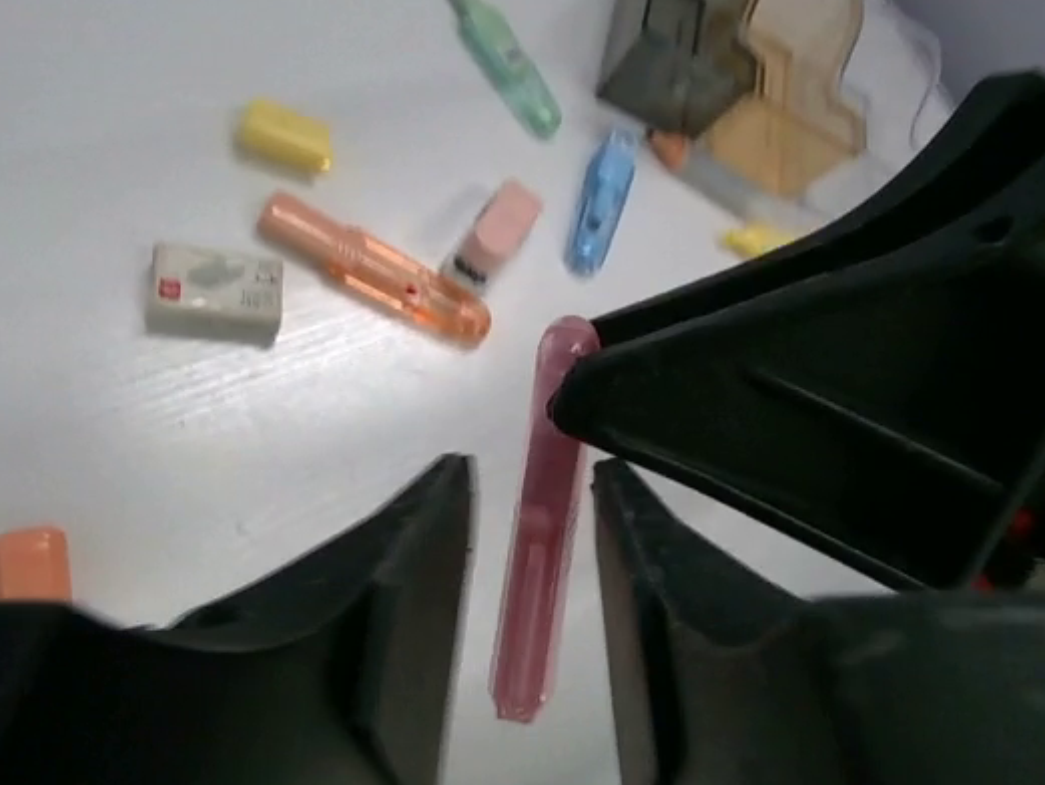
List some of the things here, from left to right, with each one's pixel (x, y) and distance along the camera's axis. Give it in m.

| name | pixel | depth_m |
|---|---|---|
| white rectangular block | [195, 292] | 0.322 |
| yellow block | [267, 129] | 0.360 |
| orange plastic tube | [370, 268] | 0.369 |
| pink block | [506, 221] | 0.384 |

